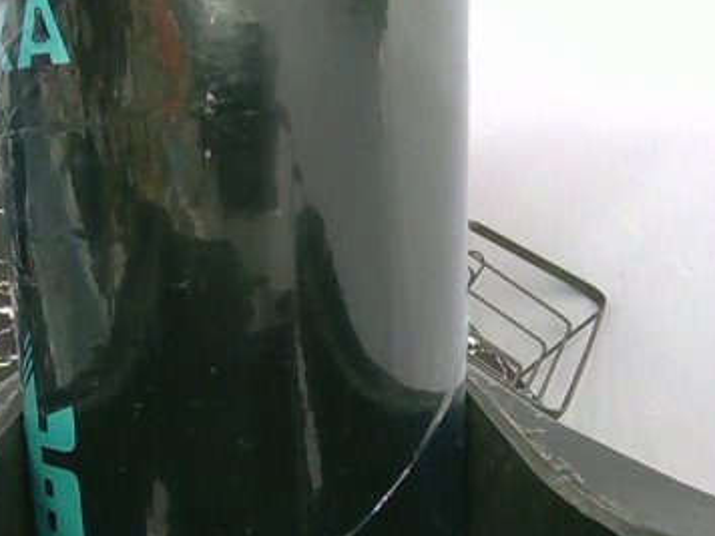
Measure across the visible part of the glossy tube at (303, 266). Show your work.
Physical size ≈ 6.0 cm
Opposite edges: (13, 266), (462, 266)
Size in pixels = 462 - 13 = 449 px
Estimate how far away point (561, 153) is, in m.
0.693
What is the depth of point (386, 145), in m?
0.095
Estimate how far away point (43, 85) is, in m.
0.092
